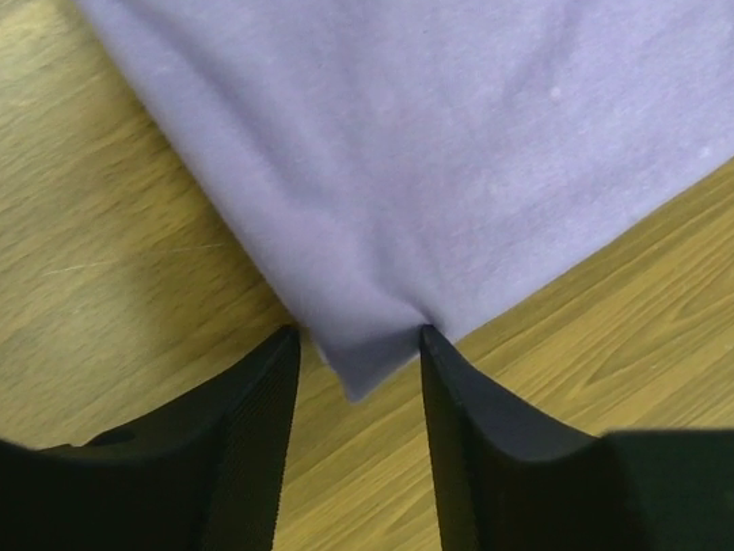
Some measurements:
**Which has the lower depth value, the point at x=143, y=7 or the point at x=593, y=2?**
the point at x=143, y=7

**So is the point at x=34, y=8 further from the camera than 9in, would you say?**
no

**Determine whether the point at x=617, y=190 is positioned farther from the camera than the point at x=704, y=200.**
no

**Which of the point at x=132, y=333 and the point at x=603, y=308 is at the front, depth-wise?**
the point at x=132, y=333

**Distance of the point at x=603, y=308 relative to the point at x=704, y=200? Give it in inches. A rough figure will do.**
around 2in

